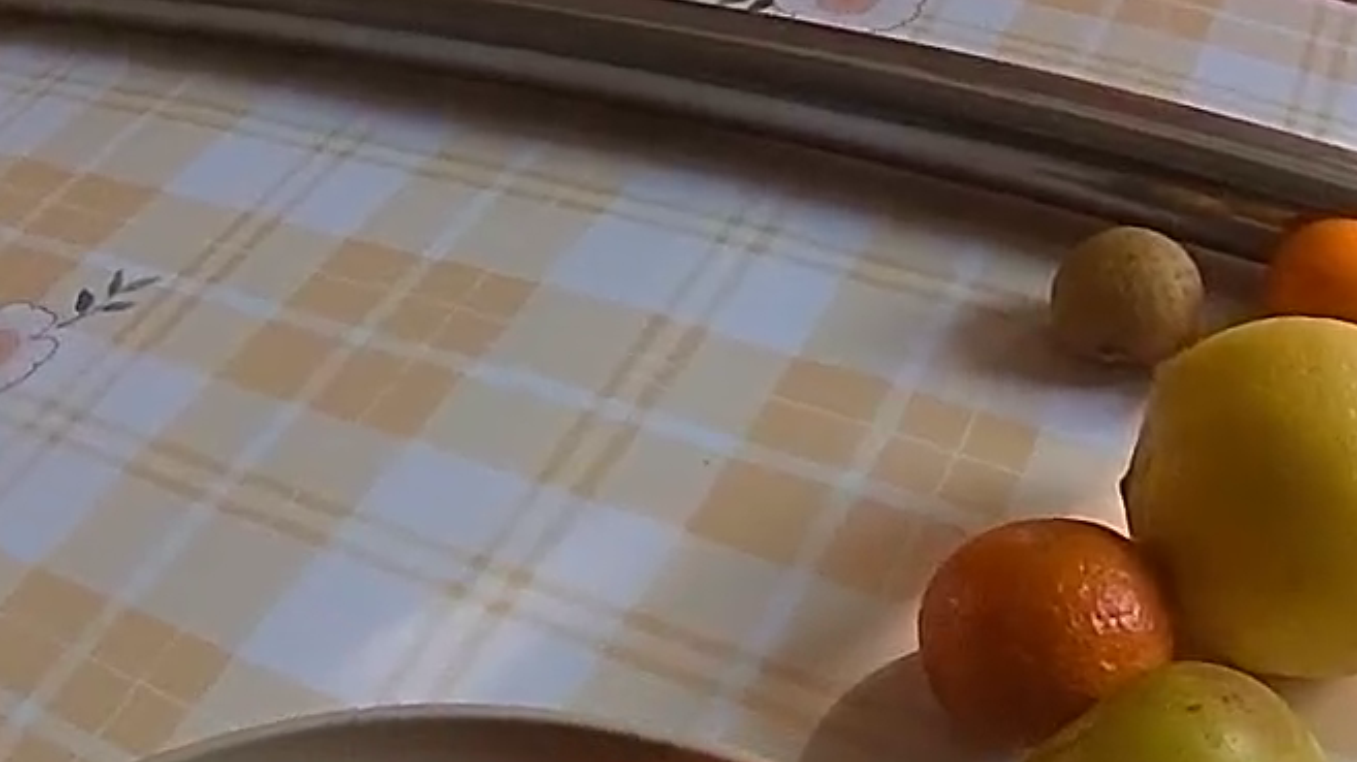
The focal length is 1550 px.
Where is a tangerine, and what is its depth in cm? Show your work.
Pixel: (1035, 616)
Endpoints: (930, 686), (1143, 554)
Apparent size = √((1143 - 930)² + (686 - 554)²) = 251 px
True size ≈ 3.7 cm
Depth = focal length × true size / apparent size = 1550 × 3.7 / 251 = 22.8 cm
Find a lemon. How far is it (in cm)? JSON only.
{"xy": [1312, 496], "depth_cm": 20.0}
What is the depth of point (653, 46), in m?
0.33
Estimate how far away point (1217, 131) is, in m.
0.28
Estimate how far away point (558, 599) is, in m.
0.26
